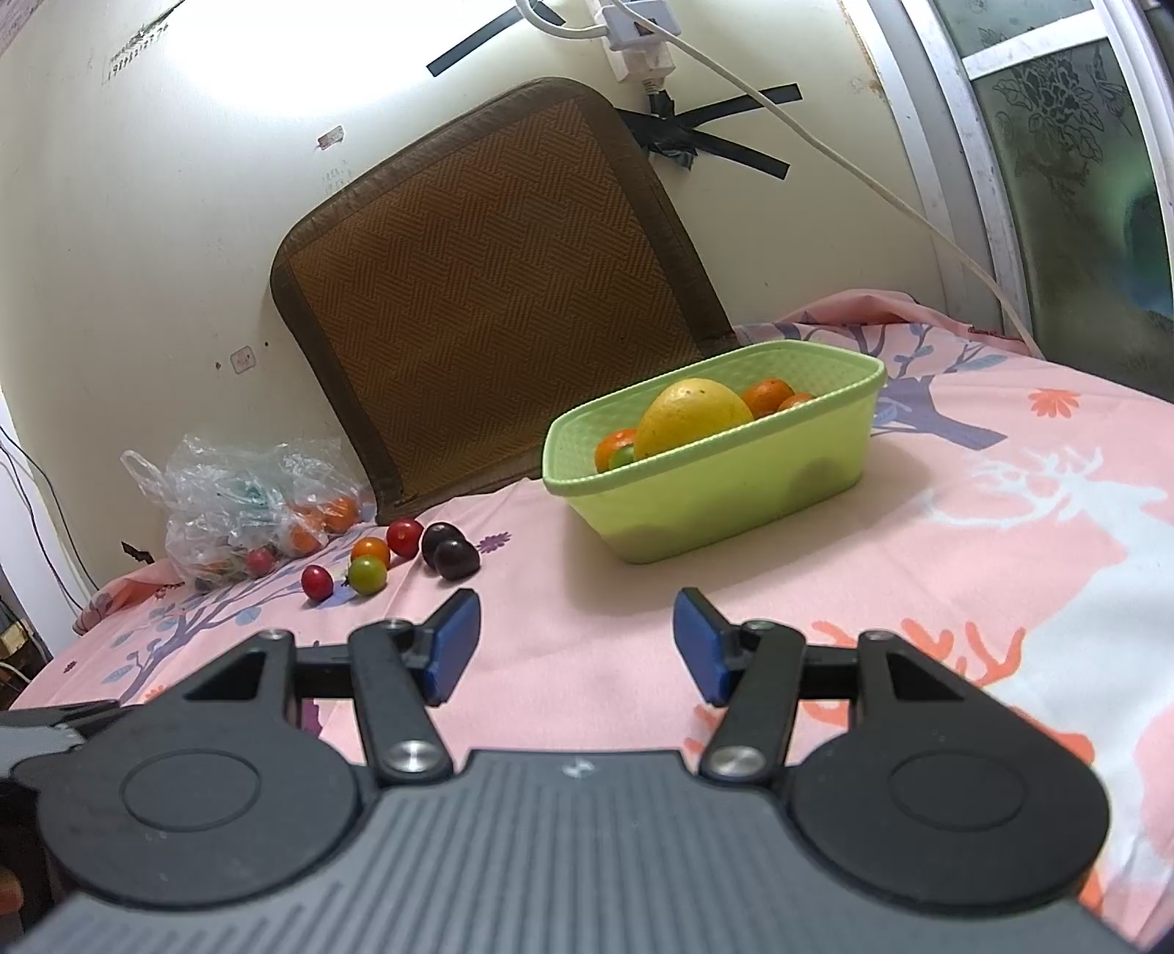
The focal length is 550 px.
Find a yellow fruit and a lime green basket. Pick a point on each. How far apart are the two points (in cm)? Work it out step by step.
Yellow fruit: pixel (695, 409), depth ≈ 25.2 cm
Lime green basket: pixel (723, 485), depth ≈ 23.2 cm
Difference across the image ≈ 3.6 cm
Depth difference = 25.2 - 23.2 = 2.0 cm
Total distance = √(difference across the image² + depth difference²) = √(3.6² + 2.0²) = 4.1 cm
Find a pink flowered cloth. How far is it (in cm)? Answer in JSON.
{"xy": [1004, 531], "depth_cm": 16.3}
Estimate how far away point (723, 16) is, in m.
0.399
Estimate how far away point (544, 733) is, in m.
0.175
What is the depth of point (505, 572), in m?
0.303
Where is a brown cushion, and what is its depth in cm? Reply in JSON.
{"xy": [507, 273], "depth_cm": 48.3}
